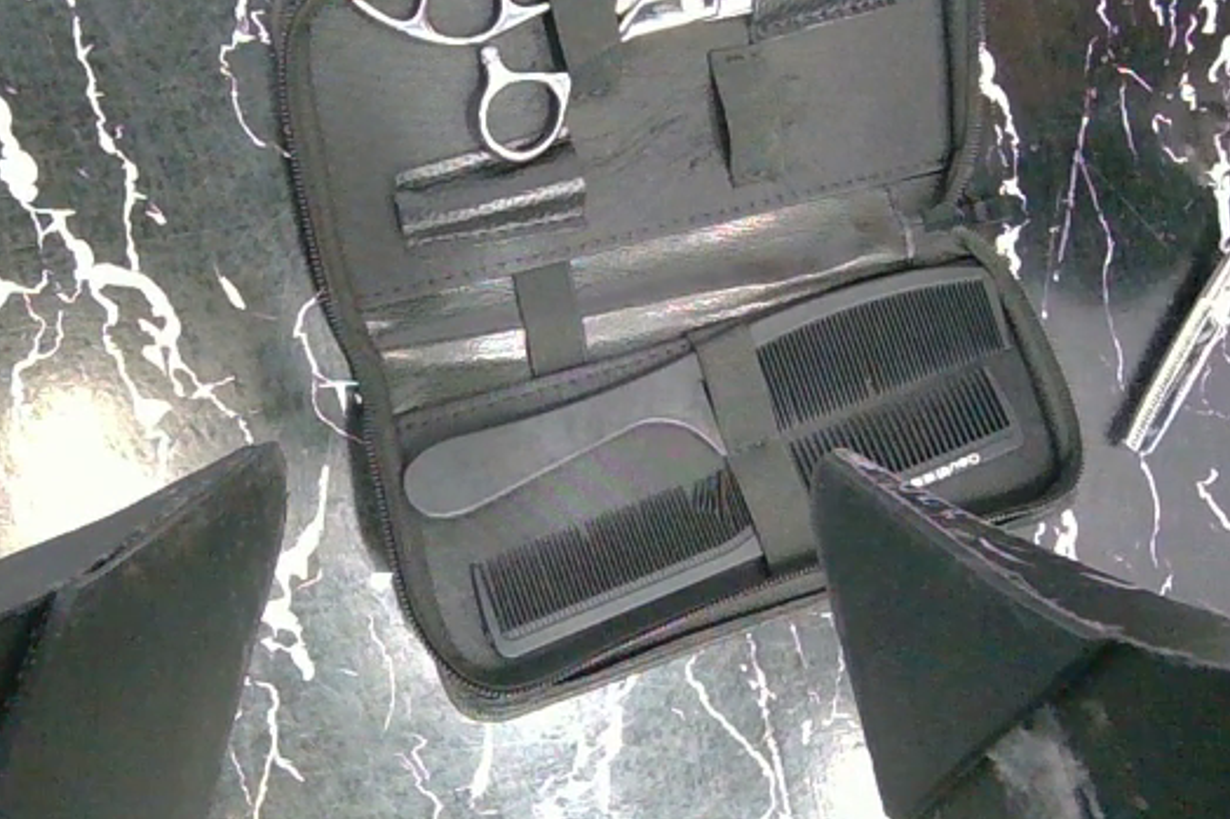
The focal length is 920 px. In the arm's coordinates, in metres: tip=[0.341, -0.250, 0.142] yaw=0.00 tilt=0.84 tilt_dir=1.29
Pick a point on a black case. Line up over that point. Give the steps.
Black case: pixel (792, 167)
Spot straight below the gripper: (425, 393)
Error right in the image ~ 0.116 m
Error up in the image ~ 0.070 m
Image right, in the arm's axes = (cos(yaw), sin(yaw)) = (cos(0.00), sin(0.00)) = (1.000, 0.000)
Image up, in the arm's axes = (-sin(yaw), cos(yaw)) = (0.000, 1.000)
Move = error right * image right + error up * image up = 0.116 * (1.000, 0.000) + 0.070 * (0.000, 1.000) = (0.116, 0.070) m
Target = tip + move = (0.341, -0.250) + (0.116, 0.070) = (0.457, -0.180) m
Distance to move = sqrt(0.116**2 + 0.070**2) = 0.135 m
Lined up to begin with (within 0.02 m)? 0.135 >= 0.02, so no
